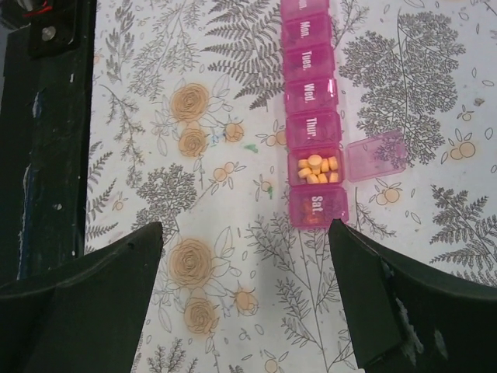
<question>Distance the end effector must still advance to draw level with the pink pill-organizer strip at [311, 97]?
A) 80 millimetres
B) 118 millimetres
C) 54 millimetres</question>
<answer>B</answer>
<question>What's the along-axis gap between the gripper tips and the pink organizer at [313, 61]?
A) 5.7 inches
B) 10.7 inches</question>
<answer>A</answer>
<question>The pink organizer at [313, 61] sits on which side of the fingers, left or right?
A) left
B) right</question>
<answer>B</answer>
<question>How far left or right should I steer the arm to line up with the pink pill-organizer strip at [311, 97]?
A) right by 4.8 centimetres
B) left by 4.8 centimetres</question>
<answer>A</answer>
